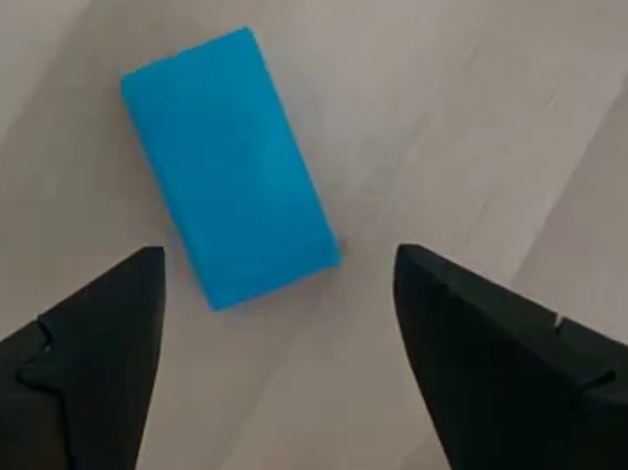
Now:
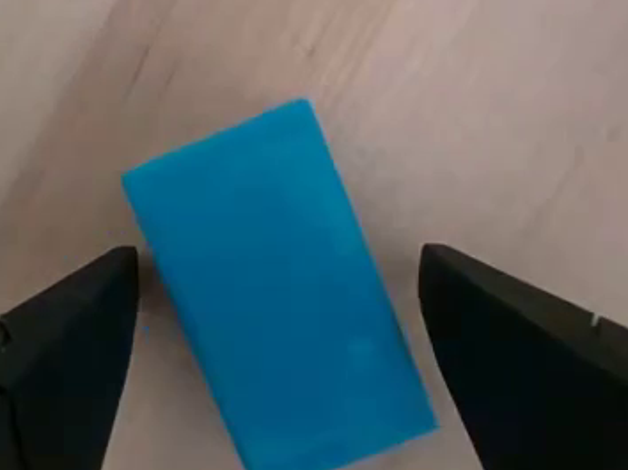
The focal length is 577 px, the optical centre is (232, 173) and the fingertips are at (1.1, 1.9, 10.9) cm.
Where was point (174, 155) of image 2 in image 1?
[157, 62]
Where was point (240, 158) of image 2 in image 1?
[203, 69]
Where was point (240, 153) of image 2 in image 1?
[203, 65]
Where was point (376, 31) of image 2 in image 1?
out of view
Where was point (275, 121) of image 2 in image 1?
[228, 45]
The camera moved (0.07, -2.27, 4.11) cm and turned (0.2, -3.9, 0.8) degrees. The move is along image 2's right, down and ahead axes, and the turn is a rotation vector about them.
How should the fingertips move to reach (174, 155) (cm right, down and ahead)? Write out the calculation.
In image 1: (157, 62)
Lens distortion: small
Without the rotation = (157, 62) rotated by (-0.2, 3.9, -0.8) degrees = (195, 66)
Shift in y = 66 - 155 = -89 px
Pixels from centre = 66 - 173 = -107 px
Depth = (focal length · move down - pixels from centre · move ahead) / shift = (577 · (-2.27) - (-107) · 4.11) / (-89) = (-1309.79 - (-439.77)) / (-89) = -870.02 / (-89) = 9.8 cm
Right of the camera = (x - centre x) · depth / focal length = (174 - 232) · 9.8 / 577 = -1.0 cm
Down from the camera = (y - centre y) · depth / focal length = (155 - 173) · 9.8 / 577 = -0.3 cm
From the fingertips = (right, down, depth) - fingertips = (-1.0, -0.3, 9.8) - (1.1, 1.9, 10.9) = (-2.1, -2.2, -1.1) cm
Between the fingers? no
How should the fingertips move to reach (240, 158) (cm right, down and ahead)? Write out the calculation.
In image 1: (203, 69)
Lens distortion: small
Without the rotation = (203, 69) rotated by (-0.2, 3.9, -0.8) degrees = (241, 71)
Shift in y = 71 - 158 = -87 px
Pixels from centre = 71 - 173 = -102 px
Depth = (focal length · move down - pixels from centre · move ahead) / shift = (577 · (-2.27) - (-102) · 4.11) / (-87) = (-1309.79 - (-419.22)) / (-87) = -890.57 / (-87) = 10.2 cm
Right of the camera = (x - centre x) · depth / focal length = (240 - 232) · 10.2 / 577 = 0.1 cm
Down from the camera = (y - centre y) · depth / focal length = (158 - 173) · 10.2 / 577 = -0.3 cm
From the fingertips = (right, down, depth) - fingertips = (0.1, -0.3, 10.2) - (1.1, 1.9, 10.9) = (-1.0, -2.2, -0.7) cm
Between the fingers? no
